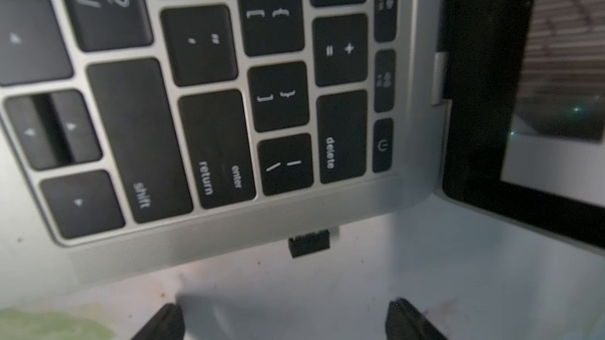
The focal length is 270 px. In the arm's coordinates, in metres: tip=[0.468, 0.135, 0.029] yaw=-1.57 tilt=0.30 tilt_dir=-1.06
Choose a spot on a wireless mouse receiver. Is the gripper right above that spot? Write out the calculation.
Wireless mouse receiver: pixel (309, 240)
Spot straight below the gripper: (271, 286)
Offset right in the image ≈ 0.013 m
Offset up in the image ≈ 0.022 m
Image right, in the arm's axes = (cos(yaw), sin(yaw)) = (cos(-1.57), sin(-1.57)) = (0.001, -1.000)
Image up, in the arm's axes = (-sin(yaw), cos(yaw)) = (1.000, 0.001)
Move = offset right × image right + offset up × image up = 0.013 × (0.001, -1.000) + 0.022 × (1.000, 0.001) = (0.022, -0.013) m
Target = tip + move = (0.468, 0.135) + (0.022, -0.013) = (0.490, 0.122) m
Length of the move = √(0.022² + (-0.013)²) = 0.026 m
Lined up (within 0.02 m)? 0.026 ≥ 0.02, so no
